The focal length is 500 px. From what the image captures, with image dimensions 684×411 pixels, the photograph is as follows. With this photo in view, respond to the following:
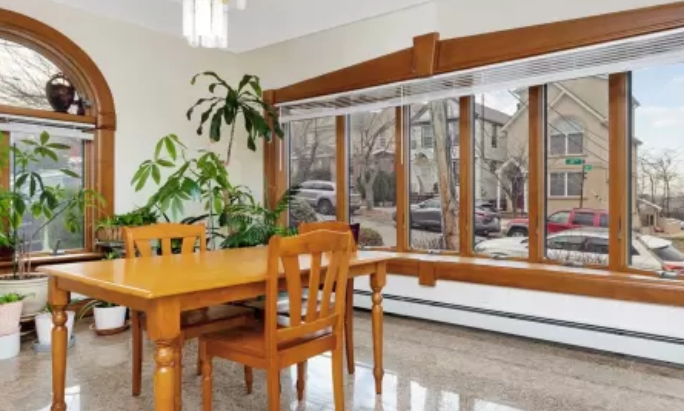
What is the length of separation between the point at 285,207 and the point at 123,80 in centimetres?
184

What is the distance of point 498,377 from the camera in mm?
2823

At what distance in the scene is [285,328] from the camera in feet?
6.77

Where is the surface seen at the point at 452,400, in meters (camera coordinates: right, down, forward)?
(0.56, 0.98, 2.53)

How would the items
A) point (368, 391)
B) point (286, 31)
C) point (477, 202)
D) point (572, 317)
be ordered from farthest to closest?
point (286, 31) → point (477, 202) → point (572, 317) → point (368, 391)

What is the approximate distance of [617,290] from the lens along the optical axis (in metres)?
3.00

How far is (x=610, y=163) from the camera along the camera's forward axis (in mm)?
3171

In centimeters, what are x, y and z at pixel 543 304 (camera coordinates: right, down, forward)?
(138, 67, 335)

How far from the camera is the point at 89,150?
4.53m

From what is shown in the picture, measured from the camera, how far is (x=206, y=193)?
4.50 m

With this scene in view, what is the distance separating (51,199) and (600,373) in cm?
382

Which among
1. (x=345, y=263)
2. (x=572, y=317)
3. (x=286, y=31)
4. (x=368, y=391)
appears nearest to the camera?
(x=345, y=263)

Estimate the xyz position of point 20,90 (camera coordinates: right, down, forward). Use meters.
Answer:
(-2.53, -0.92, 4.13)

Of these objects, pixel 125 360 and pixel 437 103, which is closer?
pixel 125 360

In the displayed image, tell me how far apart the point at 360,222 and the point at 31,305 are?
8.58 ft

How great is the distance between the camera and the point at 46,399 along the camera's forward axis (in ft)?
8.87

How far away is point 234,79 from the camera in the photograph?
5347 millimetres

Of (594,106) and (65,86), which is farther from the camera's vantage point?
(65,86)

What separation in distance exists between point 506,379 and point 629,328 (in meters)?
0.89

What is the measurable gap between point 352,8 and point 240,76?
1.72 metres

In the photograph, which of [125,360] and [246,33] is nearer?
[125,360]

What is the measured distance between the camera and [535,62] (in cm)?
330

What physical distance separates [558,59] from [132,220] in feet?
11.6
